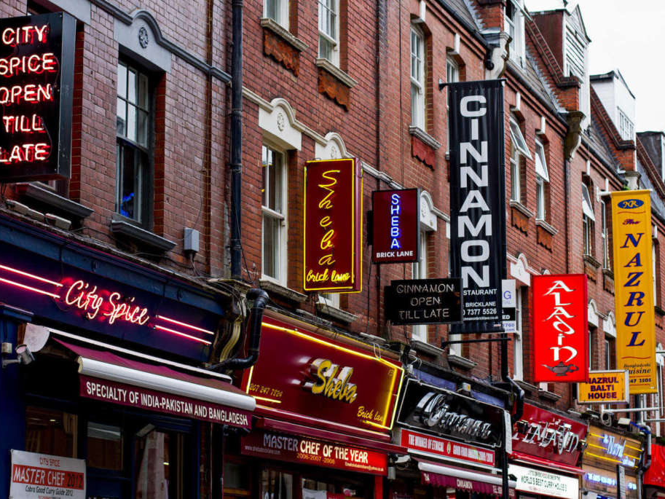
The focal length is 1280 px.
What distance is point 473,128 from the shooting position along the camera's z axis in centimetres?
2161

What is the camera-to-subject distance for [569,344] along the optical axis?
25.8 m

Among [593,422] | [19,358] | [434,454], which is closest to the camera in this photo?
[19,358]

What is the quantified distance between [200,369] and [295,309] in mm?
3425

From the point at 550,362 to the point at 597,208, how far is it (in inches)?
324

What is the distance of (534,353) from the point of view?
85.1 feet

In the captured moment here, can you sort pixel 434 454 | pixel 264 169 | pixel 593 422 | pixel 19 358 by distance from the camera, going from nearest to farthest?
pixel 19 358 < pixel 264 169 < pixel 434 454 < pixel 593 422

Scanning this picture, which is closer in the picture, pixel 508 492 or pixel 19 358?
pixel 19 358

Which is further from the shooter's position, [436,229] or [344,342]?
[436,229]

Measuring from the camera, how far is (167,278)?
43.4ft

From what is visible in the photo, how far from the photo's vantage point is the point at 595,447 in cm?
3023

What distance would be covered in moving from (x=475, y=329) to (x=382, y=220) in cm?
389

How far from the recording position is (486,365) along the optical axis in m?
24.5

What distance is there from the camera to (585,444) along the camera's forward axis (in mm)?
29195

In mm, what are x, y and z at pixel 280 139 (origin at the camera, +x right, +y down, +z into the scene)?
(-688, -1443, 16829)

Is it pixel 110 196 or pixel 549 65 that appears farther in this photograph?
pixel 549 65

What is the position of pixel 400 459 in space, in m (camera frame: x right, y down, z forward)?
(1.01, 3.13, 19.17)

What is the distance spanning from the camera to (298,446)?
1634 cm

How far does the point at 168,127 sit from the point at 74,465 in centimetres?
407

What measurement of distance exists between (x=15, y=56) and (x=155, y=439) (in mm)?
4755

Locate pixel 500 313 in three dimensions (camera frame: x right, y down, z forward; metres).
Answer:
(2.76, 1.05, 21.04)

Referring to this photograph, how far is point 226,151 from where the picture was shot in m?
15.3

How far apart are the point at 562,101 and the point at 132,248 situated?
19.9 meters
